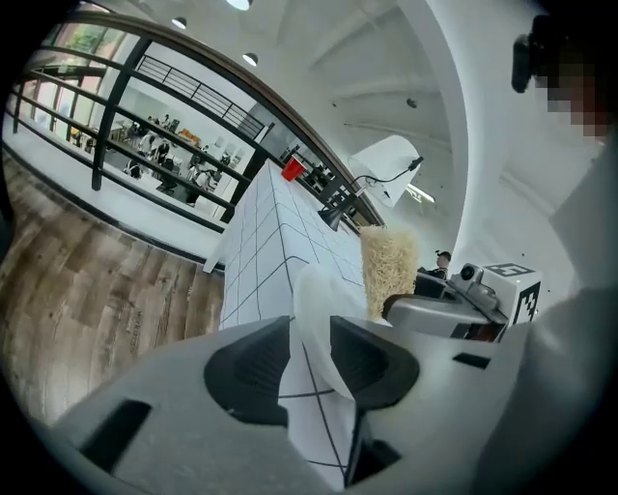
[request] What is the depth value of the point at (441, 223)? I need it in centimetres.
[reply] roughly 426.1 cm
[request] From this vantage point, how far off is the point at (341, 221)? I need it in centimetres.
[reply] roughly 87.9 cm
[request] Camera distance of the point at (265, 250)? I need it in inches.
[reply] roughly 8.8 in
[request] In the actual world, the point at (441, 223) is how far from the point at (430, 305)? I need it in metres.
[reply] roughly 6.396 m
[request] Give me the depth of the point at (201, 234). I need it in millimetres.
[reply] roughly 839 mm
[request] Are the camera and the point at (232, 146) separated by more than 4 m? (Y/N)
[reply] Y
